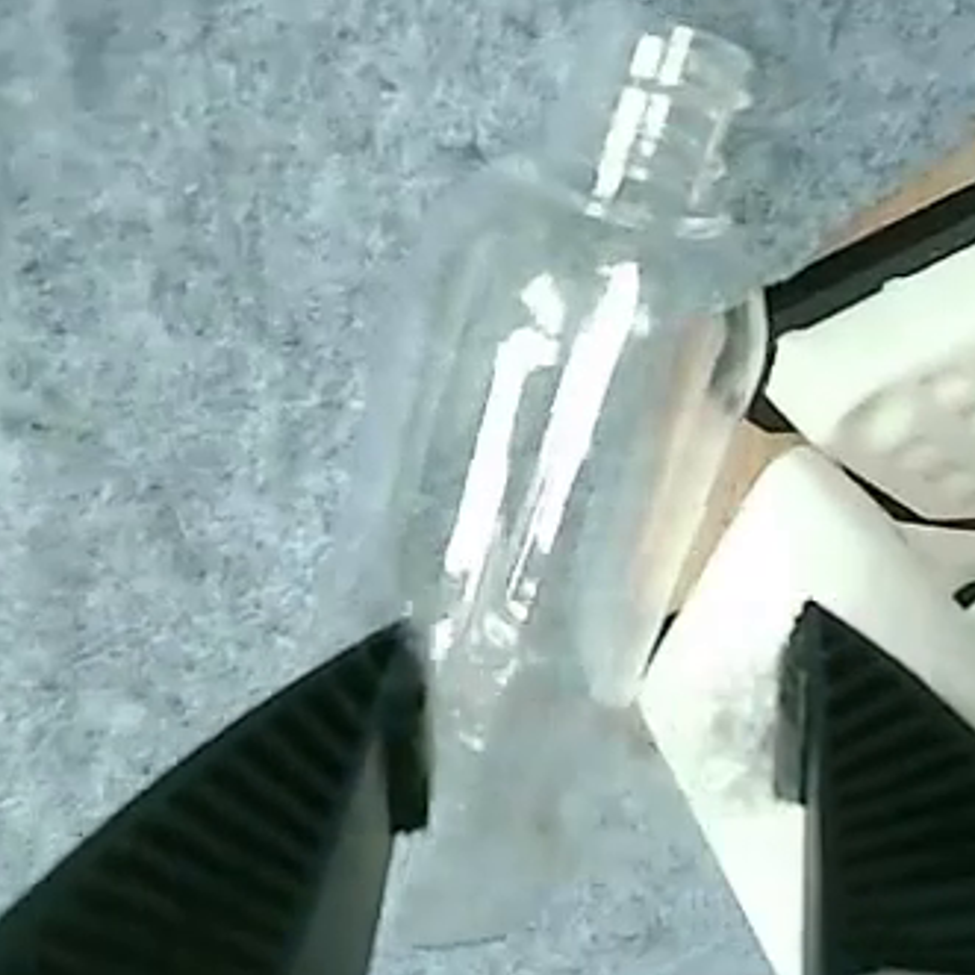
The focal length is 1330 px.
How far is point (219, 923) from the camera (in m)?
0.093
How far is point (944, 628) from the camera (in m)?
0.148
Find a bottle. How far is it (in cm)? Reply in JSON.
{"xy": [587, 372], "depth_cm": 16.8}
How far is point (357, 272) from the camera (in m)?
0.158
